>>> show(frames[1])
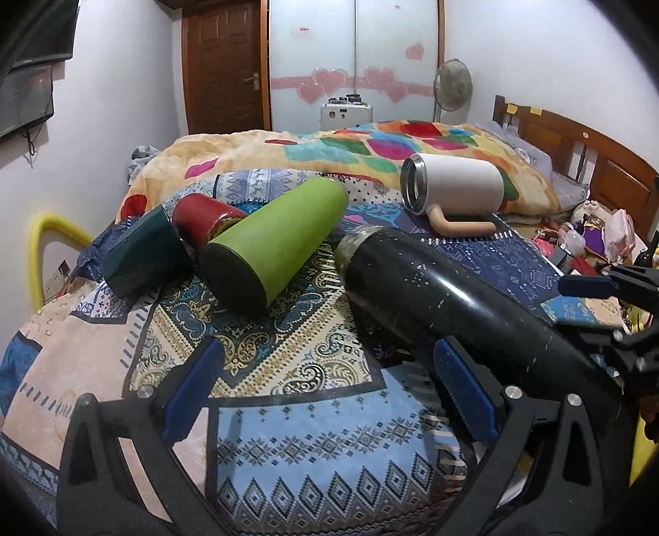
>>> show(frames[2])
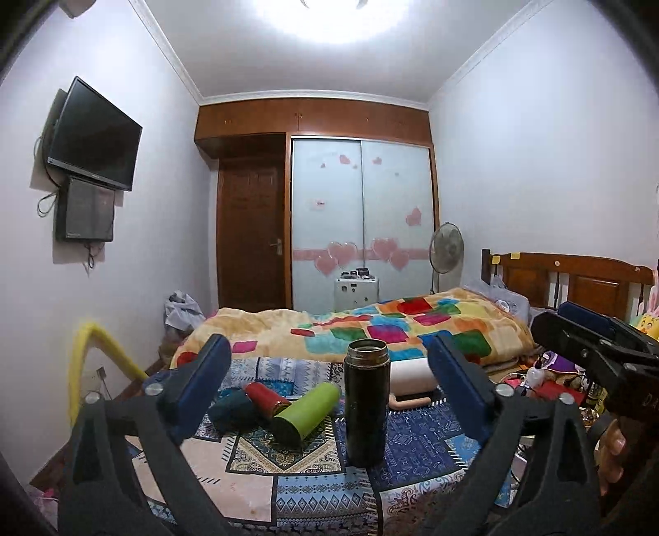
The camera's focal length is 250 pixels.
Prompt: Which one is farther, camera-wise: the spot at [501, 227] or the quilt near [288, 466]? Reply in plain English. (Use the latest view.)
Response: The spot at [501, 227] lies farther out.

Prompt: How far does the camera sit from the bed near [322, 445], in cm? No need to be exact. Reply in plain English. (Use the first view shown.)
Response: Around 11 cm.

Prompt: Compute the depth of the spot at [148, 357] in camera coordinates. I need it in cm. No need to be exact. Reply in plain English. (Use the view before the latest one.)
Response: That's 15 cm.

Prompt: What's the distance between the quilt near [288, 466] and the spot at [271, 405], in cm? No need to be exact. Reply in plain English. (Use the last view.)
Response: About 13 cm, straight-line.

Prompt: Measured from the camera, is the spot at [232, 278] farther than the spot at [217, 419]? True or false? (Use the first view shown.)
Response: True.

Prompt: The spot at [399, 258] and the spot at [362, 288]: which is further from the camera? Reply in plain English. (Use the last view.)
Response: It's the spot at [399, 258].

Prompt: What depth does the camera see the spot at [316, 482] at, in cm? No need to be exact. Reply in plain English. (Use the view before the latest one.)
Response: 9 cm, roughly.

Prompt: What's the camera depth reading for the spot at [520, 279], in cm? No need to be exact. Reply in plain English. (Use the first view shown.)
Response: Maybe 21 cm.

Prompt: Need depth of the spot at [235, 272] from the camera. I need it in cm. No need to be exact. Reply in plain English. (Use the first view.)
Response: 16 cm.

